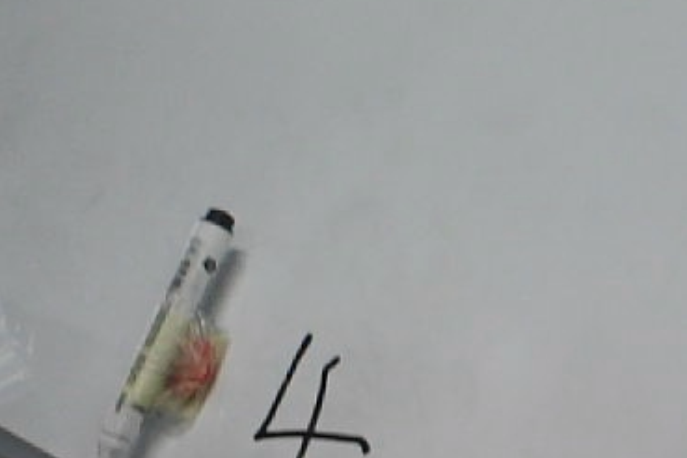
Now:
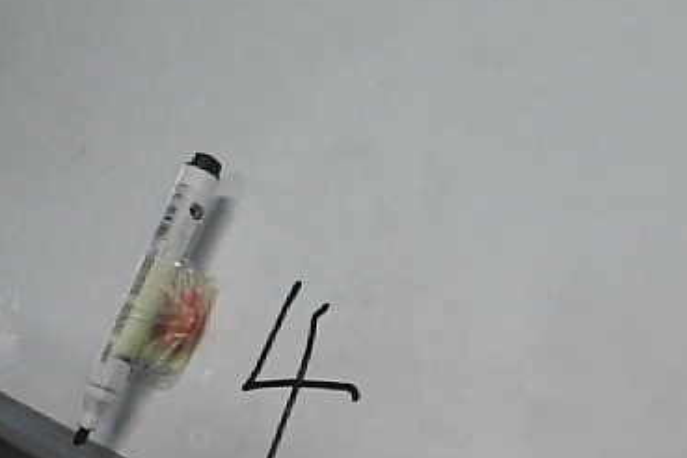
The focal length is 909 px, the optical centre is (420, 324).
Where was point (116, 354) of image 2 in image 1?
[130, 404]
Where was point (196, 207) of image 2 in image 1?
[209, 261]
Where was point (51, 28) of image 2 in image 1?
[66, 75]
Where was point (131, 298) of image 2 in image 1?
[145, 350]
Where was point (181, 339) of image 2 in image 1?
[193, 389]
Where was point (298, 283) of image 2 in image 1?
[309, 337]
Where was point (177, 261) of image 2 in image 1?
[191, 313]
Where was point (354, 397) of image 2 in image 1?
[364, 449]
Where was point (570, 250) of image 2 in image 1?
[570, 314]
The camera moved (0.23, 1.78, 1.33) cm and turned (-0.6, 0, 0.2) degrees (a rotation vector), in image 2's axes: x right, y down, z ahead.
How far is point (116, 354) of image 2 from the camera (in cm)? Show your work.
Same point in image 1: (130, 404)
Lens distortion: small
Without the rotation = (130, 404) rotated by (0.6, 0, -0.2) degrees = (131, 395)
Shift in y = 395 - 354 = 41 px
Pixels from centre = 395 - 324 = 71 px
Depth = (focal length × move down - pixels from centre × move ahead) / shift = (909 × 1.78 - 71 × 1.33) / 41 = (1618.02 - 94.43) / 41 = 1523.59 / 41 = 37.2 cm
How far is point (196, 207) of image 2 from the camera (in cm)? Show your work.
Same point in image 1: (209, 261)
Lens distortion: small
Without the rotation = (209, 261) rotated by (0.6, 0, -0.2) degrees = (209, 252)
Shift in y = 252 - 207 = 45 px
Pixels from centre = 252 - 324 = -72 px
Depth = (focal length × move down - pixels from centre × move ahead) / shift = (909 × 1.78 - (-72) × 1.33) / 45 = (1618.02 - (-95.76)) / 45 = 1713.78 / 45 = 38.1 cm
